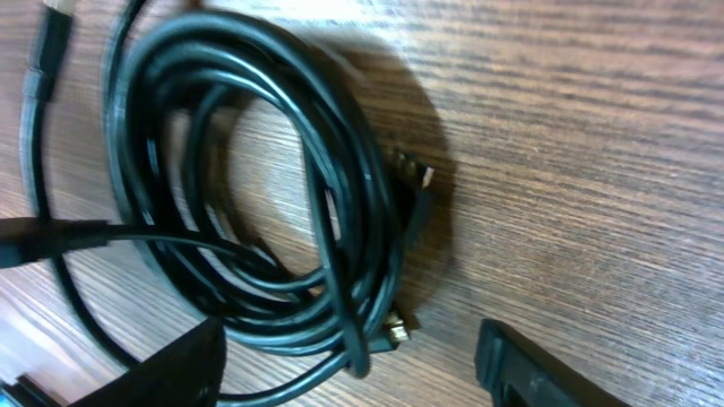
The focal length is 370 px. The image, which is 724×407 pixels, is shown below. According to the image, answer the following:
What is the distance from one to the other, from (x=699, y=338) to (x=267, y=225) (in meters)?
0.14

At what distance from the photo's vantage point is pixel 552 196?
94mm

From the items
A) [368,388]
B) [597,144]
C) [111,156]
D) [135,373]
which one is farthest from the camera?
[368,388]

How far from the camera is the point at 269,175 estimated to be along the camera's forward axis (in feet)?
0.45

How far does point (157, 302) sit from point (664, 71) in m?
0.24

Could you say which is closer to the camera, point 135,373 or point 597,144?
point 135,373

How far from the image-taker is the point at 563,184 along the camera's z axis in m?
0.09

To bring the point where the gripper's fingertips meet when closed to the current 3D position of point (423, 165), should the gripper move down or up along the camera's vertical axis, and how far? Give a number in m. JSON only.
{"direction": "up", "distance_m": 0.045}

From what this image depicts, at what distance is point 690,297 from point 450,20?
89mm

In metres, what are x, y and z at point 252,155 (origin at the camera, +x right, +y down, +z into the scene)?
(-0.040, -0.018, 0.138)

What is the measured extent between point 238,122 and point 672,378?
6.02 inches

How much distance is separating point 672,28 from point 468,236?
2.56 inches

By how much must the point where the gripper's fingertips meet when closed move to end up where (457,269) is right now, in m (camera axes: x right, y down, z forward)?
(0.031, -0.014, 0.019)

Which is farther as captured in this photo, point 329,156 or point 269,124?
point 269,124

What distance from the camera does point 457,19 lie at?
9.1 cm

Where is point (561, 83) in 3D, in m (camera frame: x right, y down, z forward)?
(0.048, -0.028, 0.085)

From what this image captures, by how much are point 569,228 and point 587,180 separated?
0.01m

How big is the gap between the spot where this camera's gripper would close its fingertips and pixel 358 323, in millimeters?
4

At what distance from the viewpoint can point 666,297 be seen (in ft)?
0.29

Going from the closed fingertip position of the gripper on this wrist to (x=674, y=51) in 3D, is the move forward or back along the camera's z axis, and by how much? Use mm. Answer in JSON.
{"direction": "back", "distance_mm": 20}

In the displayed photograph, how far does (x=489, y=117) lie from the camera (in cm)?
9.5

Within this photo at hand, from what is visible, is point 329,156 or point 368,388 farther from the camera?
point 368,388

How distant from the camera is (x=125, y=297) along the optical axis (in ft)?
0.74

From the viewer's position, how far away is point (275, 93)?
90 mm

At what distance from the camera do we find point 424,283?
4.75 inches

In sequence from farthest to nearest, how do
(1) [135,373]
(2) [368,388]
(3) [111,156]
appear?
1. (2) [368,388]
2. (3) [111,156]
3. (1) [135,373]

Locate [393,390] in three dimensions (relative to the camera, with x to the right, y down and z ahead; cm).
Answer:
(1.4, 7.4, 14.3)
